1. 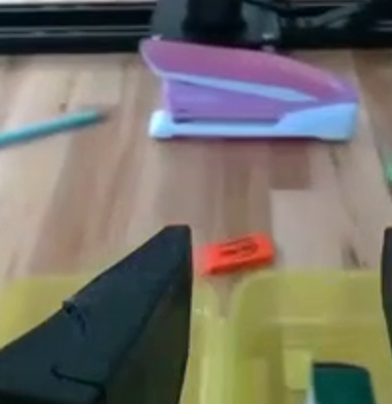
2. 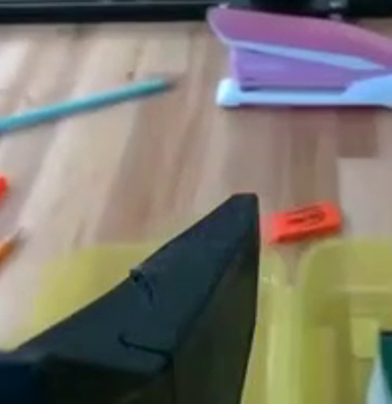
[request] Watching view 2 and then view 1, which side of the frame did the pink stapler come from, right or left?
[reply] right
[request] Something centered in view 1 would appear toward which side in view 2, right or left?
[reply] right
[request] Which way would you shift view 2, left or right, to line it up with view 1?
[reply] left
